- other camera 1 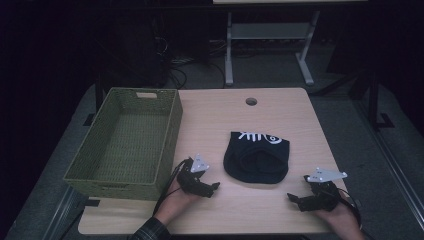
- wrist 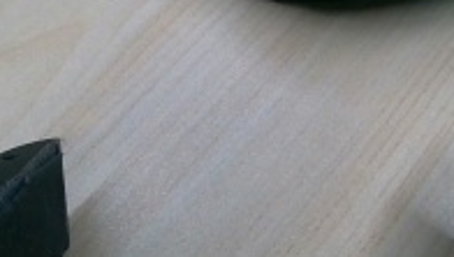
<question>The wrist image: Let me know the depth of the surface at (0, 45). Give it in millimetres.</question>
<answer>133 millimetres.</answer>
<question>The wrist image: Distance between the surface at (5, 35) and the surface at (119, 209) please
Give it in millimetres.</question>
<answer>60 millimetres.</answer>
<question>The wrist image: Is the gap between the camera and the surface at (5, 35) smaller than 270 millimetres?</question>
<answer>Yes.</answer>
